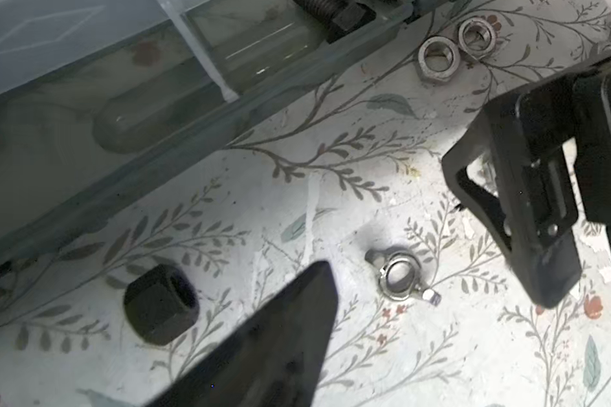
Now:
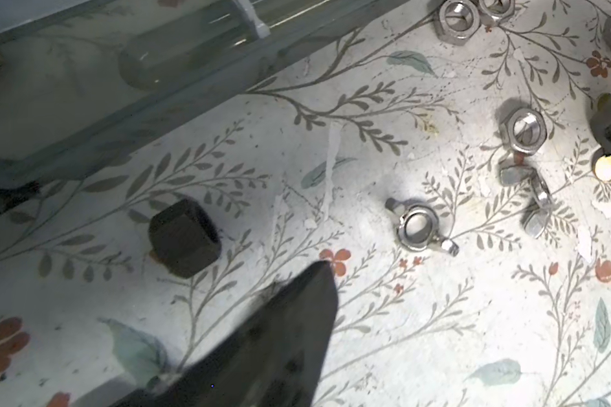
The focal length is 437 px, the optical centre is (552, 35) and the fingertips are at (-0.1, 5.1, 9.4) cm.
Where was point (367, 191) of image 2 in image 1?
[348, 241]
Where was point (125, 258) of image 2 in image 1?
[102, 326]
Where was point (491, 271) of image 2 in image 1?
[476, 315]
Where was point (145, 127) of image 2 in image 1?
[121, 191]
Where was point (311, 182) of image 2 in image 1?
[290, 236]
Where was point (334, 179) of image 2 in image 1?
[314, 231]
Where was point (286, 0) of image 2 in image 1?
[261, 50]
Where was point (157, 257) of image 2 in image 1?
[135, 324]
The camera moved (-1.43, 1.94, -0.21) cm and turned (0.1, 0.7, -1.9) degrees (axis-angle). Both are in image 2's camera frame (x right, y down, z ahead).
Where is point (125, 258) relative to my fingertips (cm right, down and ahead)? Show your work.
Same point in image 1: (102, 326)
Lens distortion: small, but non-square pixels can throw off triangulation
Depth by eye ≈ 17.1 cm
Right of the camera ≈ -16.8 cm
Down from the camera ≈ 8.2 cm
From the fingertips = (right, down, depth) - fingertips = (-16.8, 8.2, 17.1) - (-0.1, 5.1, 9.4) = (-16.7, 3.1, 7.7) cm
Is that point where the fingertips would close? no
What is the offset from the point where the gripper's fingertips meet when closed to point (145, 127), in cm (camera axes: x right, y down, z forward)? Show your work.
Same point in image 1: (121, 191)
Lens distortion: small, but non-square pixels can throw off triangulation
Depth by eye ≈ 16.2 cm
Right of the camera ≈ -15.2 cm
Down from the camera ≈ 3.2 cm
From the fingertips = (right, down, depth) - fingertips = (-15.2, 3.2, 16.2) - (-0.1, 5.1, 9.4) = (-15.1, -1.9, 6.8) cm
Is that point where the fingertips would close? no
